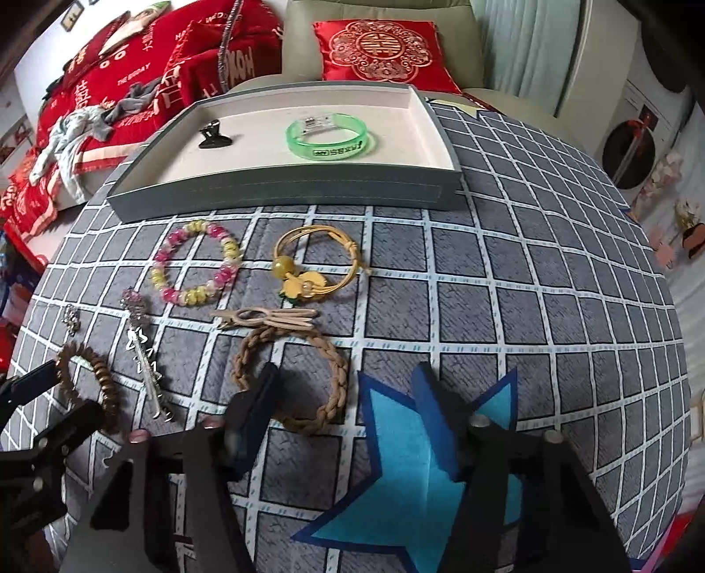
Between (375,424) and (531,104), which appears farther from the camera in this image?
(531,104)

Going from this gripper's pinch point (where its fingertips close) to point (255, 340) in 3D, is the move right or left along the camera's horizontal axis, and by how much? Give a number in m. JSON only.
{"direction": "left", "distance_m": 0.046}

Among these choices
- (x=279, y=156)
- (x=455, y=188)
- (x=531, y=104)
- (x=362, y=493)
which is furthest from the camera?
(x=531, y=104)

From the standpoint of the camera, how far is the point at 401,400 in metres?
0.119

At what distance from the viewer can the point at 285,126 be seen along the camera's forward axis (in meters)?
0.245

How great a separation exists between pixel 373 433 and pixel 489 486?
0.224 ft

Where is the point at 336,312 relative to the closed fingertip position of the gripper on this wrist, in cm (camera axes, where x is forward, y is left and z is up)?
(1.2, 0.6, 3.0)

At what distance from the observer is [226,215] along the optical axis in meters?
0.180

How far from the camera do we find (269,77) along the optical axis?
1.830 feet

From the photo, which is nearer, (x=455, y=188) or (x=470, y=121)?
(x=455, y=188)

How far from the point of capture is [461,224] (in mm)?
173

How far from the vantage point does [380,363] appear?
0.419 feet

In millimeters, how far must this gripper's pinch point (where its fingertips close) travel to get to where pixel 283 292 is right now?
55

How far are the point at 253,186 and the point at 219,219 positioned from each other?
38 mm

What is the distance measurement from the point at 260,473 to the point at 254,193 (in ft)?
0.558

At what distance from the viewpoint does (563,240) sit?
0.561 feet

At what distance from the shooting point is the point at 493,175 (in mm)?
208

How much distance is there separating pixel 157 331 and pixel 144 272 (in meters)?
0.055

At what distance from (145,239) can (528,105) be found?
98.6cm

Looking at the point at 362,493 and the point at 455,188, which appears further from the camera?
the point at 455,188

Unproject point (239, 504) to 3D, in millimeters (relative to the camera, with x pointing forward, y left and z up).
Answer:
(93, 49, -95)

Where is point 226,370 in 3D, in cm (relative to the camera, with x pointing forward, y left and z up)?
(12.6, 6.0, -3.5)

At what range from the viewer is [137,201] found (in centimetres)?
16.4

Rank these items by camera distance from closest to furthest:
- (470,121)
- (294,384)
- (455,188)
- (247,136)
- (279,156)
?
(294,384) → (455,188) → (279,156) → (247,136) → (470,121)

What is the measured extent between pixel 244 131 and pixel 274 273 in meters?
0.214

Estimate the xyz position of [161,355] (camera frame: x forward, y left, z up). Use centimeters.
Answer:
(12.8, 10.6, -3.1)

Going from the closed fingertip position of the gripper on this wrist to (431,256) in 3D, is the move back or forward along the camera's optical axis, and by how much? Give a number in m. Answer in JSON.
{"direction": "forward", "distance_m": 0.030}
